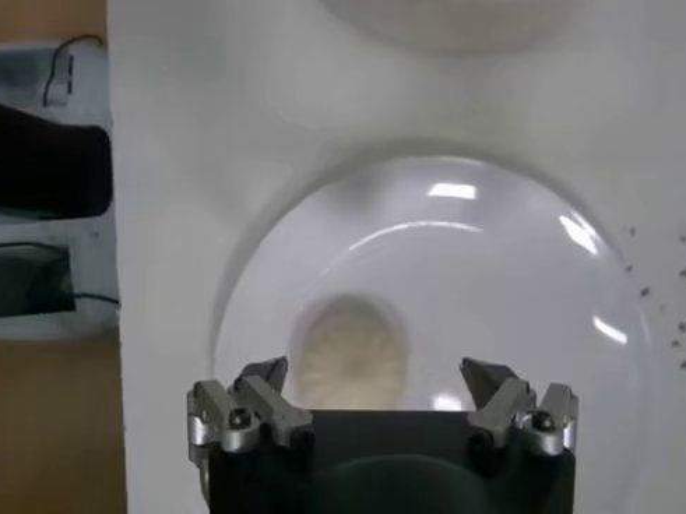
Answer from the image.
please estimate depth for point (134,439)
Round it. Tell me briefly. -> Point (134,439) sits 13 inches from the camera.
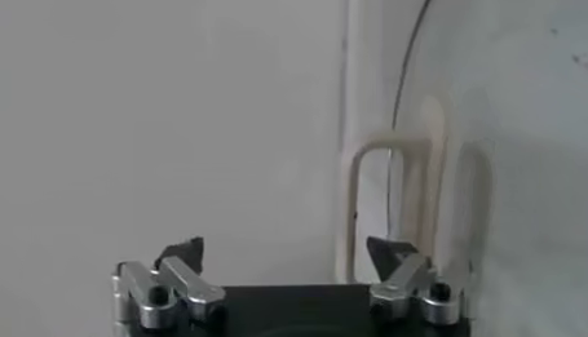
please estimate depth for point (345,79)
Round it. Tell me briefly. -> Point (345,79) sits 24 inches from the camera.
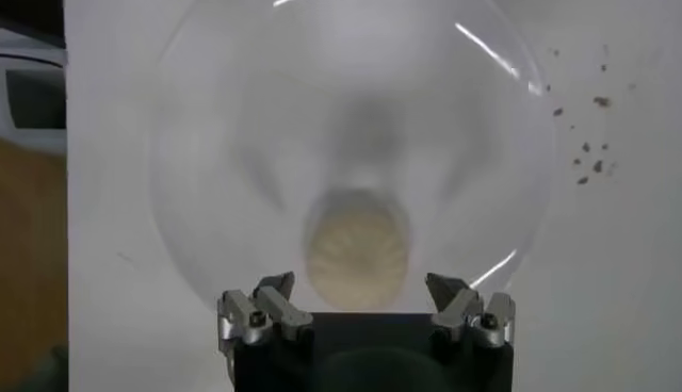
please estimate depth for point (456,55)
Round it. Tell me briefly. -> Point (456,55) sits 11 inches from the camera.
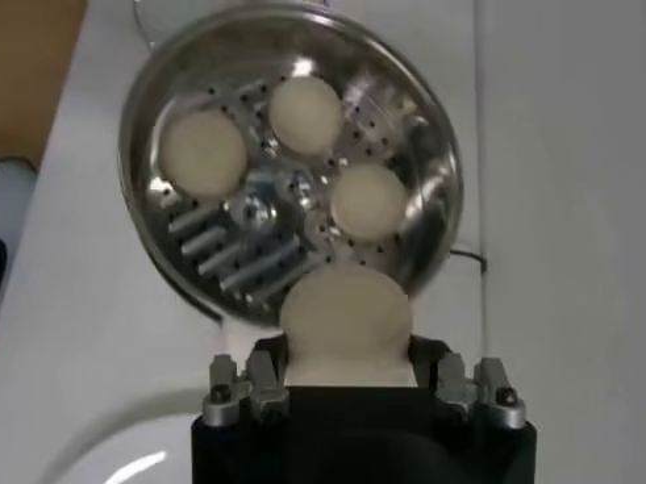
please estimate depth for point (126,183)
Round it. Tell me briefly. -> Point (126,183) sits 13 inches from the camera.
